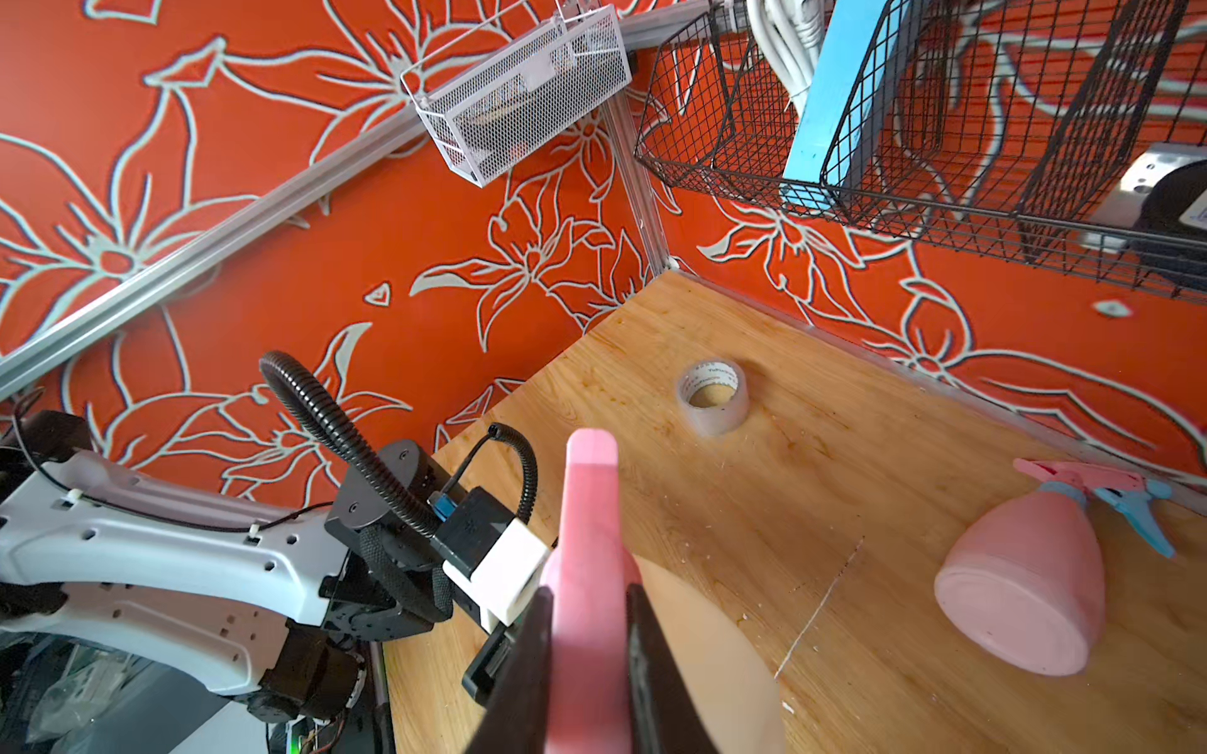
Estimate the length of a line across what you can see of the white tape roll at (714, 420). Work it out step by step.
True span ≈ 10.2 cm
Edges: (704, 360), (721, 433)
Span in the image = √((721 − 704)² + (433 − 360)²) = 75 px
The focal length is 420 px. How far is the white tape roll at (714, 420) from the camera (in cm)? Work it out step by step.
Distance = focal length × true span ÷ span in the image = 420 × 10.2 ÷ 75 = 57.1 cm
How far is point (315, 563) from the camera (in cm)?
32.8
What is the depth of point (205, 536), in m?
0.32
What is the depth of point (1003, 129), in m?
0.34
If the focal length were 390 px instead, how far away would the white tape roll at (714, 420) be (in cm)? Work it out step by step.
Distance = focal length × true span ÷ span in the image = 390 × 10.2 ÷ 75 = 53.0 cm
